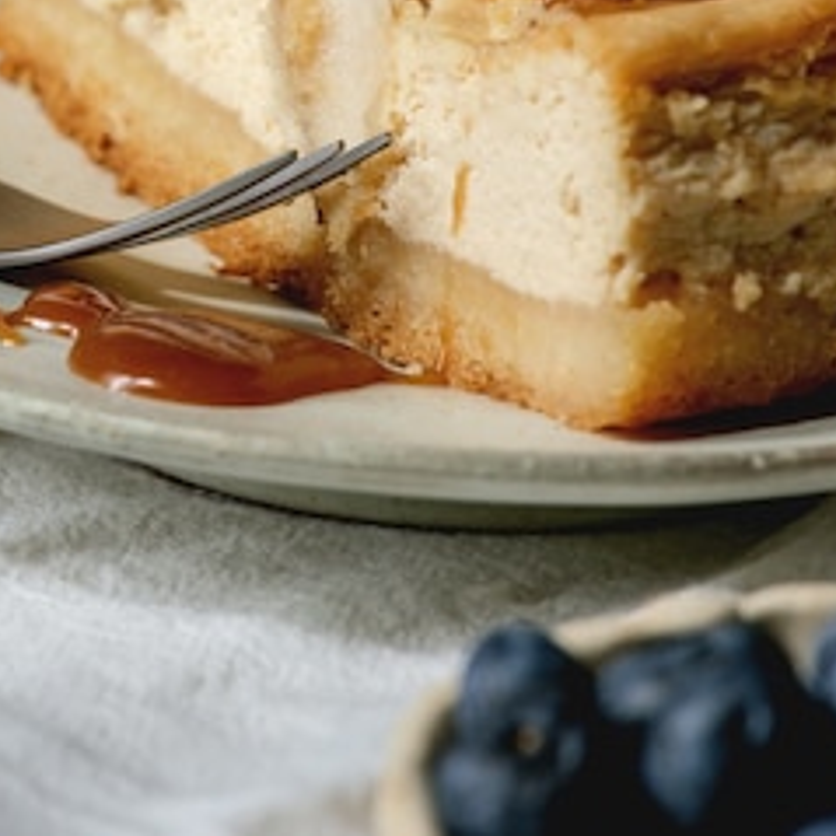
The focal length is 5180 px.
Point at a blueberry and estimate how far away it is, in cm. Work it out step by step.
Location: (680, 666)
Edge pixels: (603, 697), (767, 634)
Span in the image = √((767 − 603)² + (697 − 634)²) = 176 px
True span ≈ 1.5 cm
Depth = focal length × true span / span in the image = 5180 × 1.5 / 176 = 44.1 cm
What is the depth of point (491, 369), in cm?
53.0
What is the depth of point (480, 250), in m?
0.532
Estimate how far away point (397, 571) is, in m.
0.526
